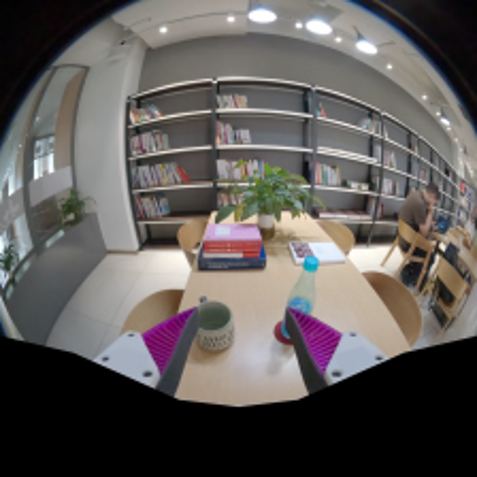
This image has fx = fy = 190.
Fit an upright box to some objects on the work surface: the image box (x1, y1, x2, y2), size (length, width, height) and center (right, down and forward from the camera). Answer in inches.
grey ceramic mug: [196, 300, 234, 351], [3.9, 3.4, 3.5], [-2.2, 8.4, 16.0] in

